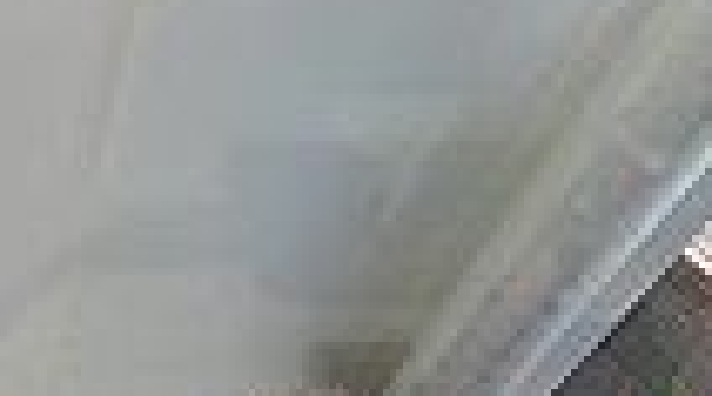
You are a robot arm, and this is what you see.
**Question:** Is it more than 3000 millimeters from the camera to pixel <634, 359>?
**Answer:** no

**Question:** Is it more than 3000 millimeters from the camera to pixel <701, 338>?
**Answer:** no

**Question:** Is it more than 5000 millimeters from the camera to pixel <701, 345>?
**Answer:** no

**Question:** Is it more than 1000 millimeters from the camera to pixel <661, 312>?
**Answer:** yes

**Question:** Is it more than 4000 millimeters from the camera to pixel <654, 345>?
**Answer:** no

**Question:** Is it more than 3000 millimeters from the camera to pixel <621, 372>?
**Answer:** no

